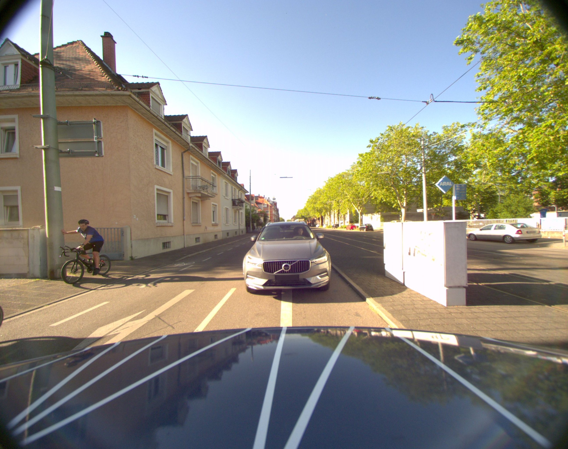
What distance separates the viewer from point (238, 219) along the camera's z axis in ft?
97.0

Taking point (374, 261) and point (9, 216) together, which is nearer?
point (374, 261)

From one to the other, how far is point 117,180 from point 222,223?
43.6 feet

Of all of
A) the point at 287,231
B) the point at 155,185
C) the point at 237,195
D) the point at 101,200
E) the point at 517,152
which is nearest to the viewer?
the point at 287,231

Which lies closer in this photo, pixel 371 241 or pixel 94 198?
pixel 94 198

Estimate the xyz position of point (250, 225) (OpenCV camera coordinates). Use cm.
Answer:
(-717, -23, 4081)

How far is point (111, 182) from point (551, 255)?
20.0 meters

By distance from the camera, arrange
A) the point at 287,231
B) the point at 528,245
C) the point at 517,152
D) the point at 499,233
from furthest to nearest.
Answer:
the point at 499,233
the point at 528,245
the point at 517,152
the point at 287,231

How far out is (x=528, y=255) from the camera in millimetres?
8407

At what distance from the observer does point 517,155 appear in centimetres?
1264

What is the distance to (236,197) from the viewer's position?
29080 millimetres

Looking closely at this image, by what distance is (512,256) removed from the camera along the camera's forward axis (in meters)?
8.15

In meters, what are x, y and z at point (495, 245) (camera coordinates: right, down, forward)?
(14.15, 1.27, 13.39)

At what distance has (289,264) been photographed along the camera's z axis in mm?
3826

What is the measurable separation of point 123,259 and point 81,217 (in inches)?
114

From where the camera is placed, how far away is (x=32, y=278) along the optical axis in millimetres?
5793

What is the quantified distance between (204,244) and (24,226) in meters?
9.31

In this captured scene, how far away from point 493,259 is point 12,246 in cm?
1605

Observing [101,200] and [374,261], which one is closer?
[374,261]

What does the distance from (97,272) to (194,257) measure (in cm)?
488

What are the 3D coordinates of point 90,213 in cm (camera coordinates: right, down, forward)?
(-900, -60, 923)

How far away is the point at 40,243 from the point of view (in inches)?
231

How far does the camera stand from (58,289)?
5563mm
